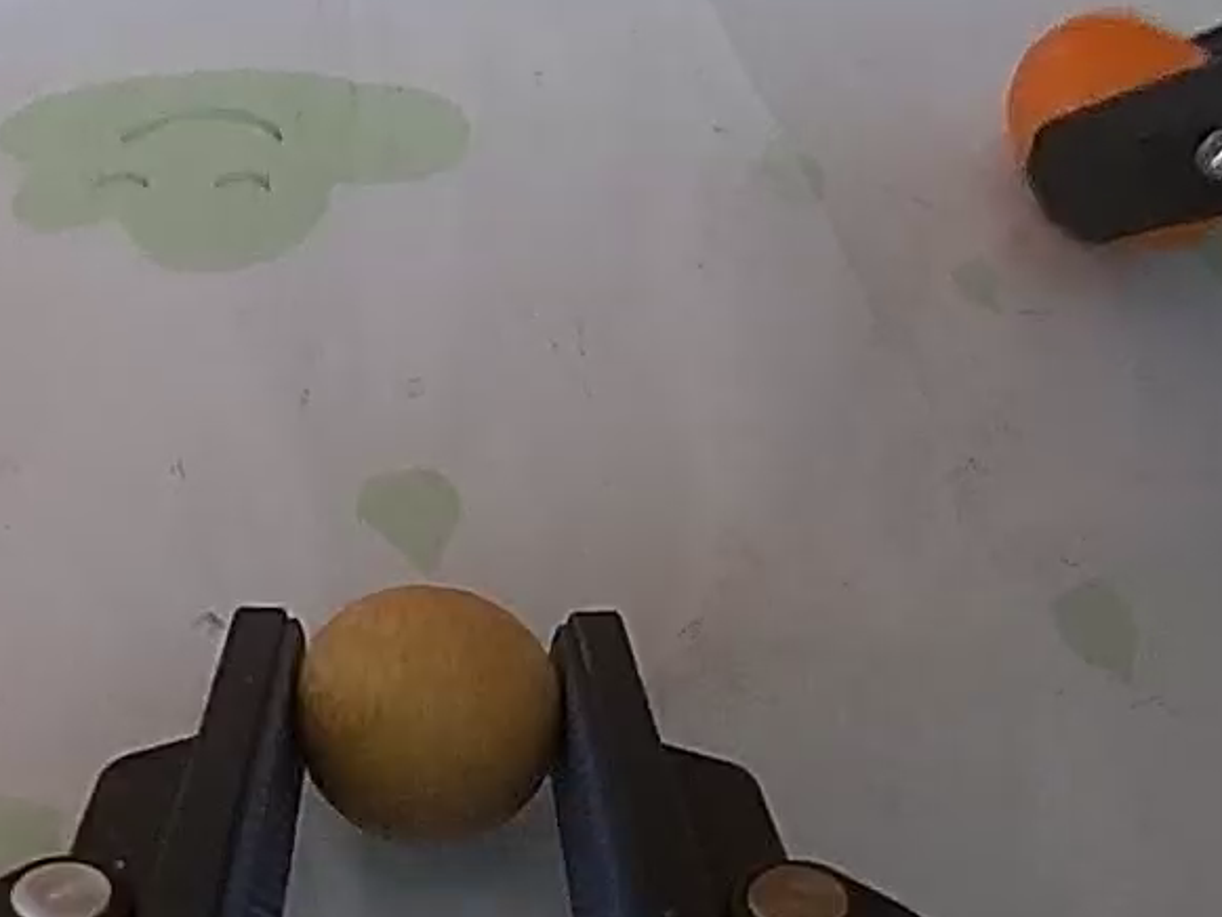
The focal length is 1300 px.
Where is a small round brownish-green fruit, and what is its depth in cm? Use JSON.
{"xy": [423, 686], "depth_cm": 10.3}
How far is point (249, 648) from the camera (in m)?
0.106
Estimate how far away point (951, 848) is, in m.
0.120
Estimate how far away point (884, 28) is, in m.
0.215
